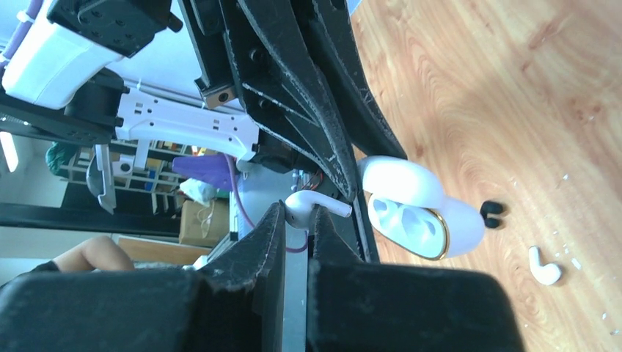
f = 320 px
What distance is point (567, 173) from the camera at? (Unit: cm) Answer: Depth: 26.3 cm.
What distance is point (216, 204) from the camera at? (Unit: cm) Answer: Depth: 346.4 cm.
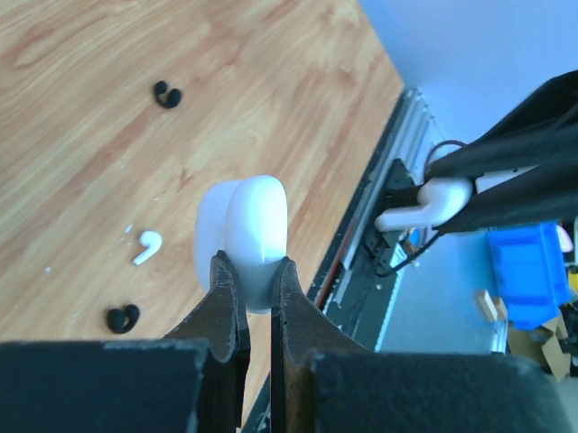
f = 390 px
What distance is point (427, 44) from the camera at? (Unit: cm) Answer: Depth: 73.6 cm.
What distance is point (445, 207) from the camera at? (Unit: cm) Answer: Depth: 13.6 cm.
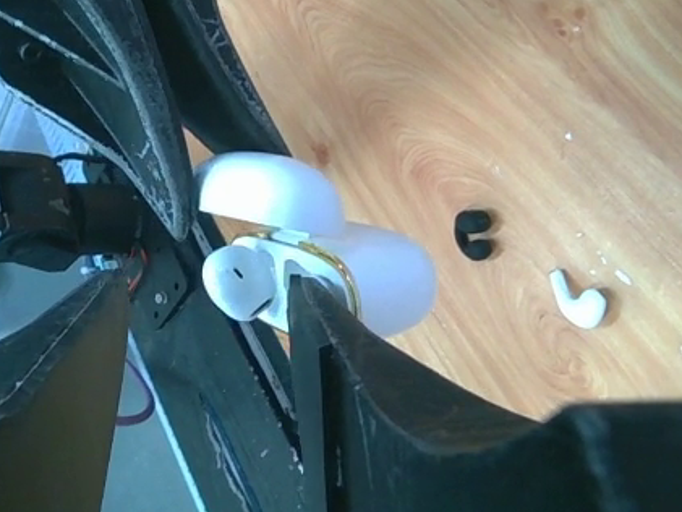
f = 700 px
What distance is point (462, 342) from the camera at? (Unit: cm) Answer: Depth: 39.6 cm.
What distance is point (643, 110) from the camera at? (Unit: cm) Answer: Depth: 32.8 cm.
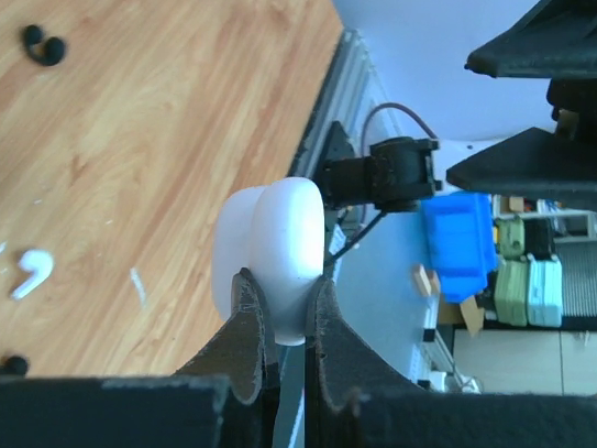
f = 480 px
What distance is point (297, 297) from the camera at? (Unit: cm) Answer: Depth: 12.4 cm.
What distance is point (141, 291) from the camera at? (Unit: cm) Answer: Depth: 36.7 cm.
